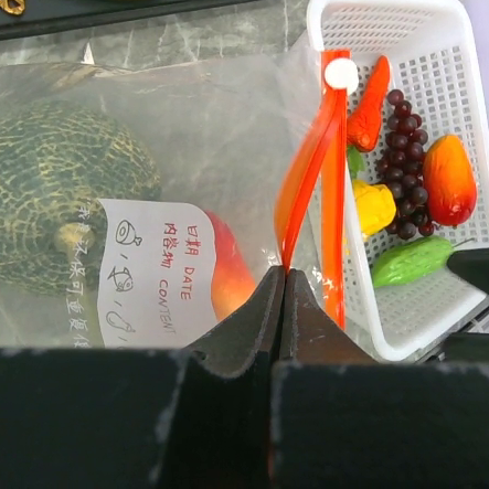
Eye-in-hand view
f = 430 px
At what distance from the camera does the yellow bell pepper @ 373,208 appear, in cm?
~46.3 cm
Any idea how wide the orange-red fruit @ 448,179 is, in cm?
~5.8 cm
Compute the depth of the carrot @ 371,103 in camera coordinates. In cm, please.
~49.8 cm
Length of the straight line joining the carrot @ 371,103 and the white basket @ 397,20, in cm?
~9.1 cm
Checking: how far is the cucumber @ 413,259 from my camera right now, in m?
~0.523 m
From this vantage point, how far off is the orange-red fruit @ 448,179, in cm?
~49.6 cm
